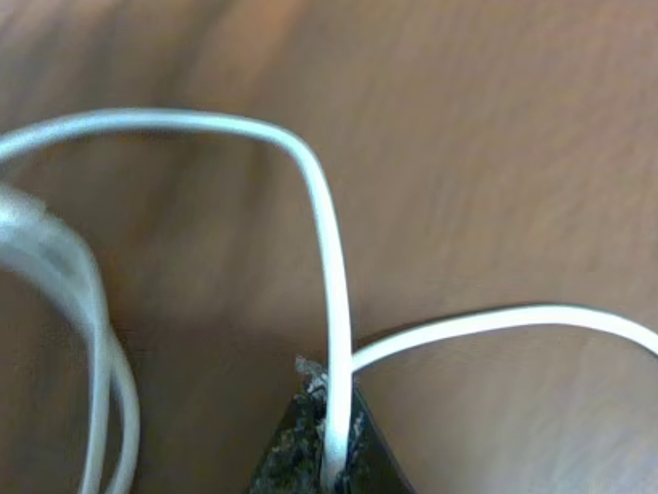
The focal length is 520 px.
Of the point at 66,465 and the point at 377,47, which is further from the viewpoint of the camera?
the point at 377,47

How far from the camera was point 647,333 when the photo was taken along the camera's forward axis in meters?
0.10

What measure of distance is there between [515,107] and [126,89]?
0.09 metres

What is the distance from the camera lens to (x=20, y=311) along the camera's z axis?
10.9 centimetres

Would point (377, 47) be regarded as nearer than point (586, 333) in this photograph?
No

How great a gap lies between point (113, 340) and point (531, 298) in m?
0.09

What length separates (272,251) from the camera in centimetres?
11.0

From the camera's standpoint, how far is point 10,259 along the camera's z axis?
4.44 inches

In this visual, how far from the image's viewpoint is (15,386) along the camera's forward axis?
0.10 metres

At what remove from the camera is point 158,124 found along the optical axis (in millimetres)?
121

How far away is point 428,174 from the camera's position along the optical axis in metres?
0.11

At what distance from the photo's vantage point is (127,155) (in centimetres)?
11.9

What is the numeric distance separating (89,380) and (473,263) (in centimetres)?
8.2

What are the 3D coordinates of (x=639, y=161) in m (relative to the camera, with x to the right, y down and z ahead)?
(0.066, -0.018, 0.112)

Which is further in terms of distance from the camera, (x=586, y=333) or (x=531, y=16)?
(x=531, y=16)

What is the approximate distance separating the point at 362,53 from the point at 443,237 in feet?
0.16

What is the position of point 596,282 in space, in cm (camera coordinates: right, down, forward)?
(5.3, 0.7, 10.5)

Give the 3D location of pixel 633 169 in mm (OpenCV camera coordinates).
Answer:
(64, -16, 112)

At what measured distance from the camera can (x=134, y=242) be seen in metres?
0.11

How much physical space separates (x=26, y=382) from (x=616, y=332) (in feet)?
0.39

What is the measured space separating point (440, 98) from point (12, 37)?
109 millimetres
